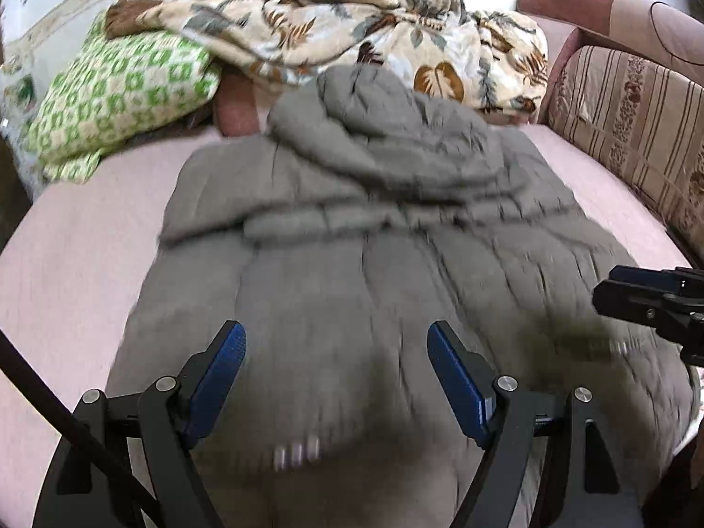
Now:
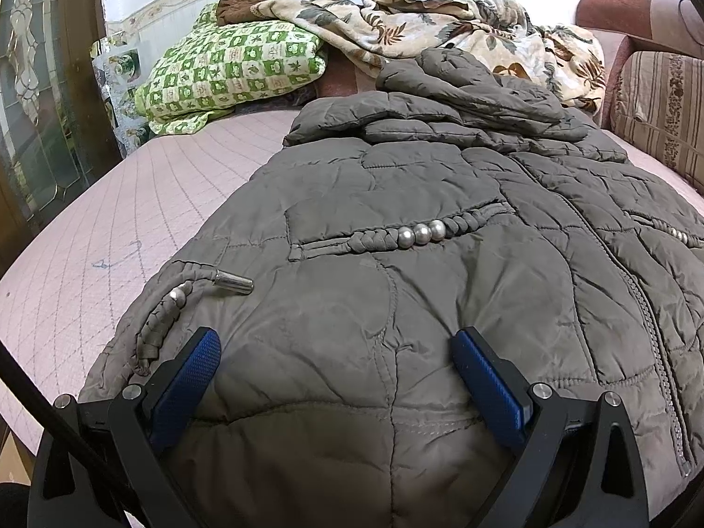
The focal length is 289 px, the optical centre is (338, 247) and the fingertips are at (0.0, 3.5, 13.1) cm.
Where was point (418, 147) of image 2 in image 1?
[305, 265]
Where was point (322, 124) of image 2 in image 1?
[191, 224]
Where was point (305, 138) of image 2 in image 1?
[178, 237]
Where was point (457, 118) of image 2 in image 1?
[361, 198]
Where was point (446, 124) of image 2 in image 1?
[346, 209]
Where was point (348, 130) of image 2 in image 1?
[224, 227]
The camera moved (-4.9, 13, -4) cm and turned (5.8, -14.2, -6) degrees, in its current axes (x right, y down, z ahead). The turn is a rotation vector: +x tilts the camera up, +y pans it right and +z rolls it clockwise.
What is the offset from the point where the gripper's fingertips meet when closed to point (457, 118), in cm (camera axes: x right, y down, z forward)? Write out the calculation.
In image 1: (361, 198)
Lens distortion: too large to triangulate
Depth by eye ≈ 27.5 cm
Right of the camera ≈ 13.1 cm
Down from the camera ≈ -14.1 cm
Offset = (right, down, depth) − fingertips = (13.1, -14.1, 27.5) − (0.0, 3.5, 13.1) = (13.1, -17.6, 14.4) cm
Would closing now pinch that exact spot? no
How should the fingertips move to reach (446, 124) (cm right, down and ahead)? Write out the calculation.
In image 1: (346, 209)
Lens distortion: too large to triangulate
Depth by eye ≈ 27.7 cm
Right of the camera ≈ 11.8 cm
Down from the camera ≈ -13.3 cm
Offset = (right, down, depth) − fingertips = (11.8, -13.3, 27.7) − (0.0, 3.5, 13.1) = (11.8, -16.8, 14.6) cm
Would closing now pinch that exact spot? no
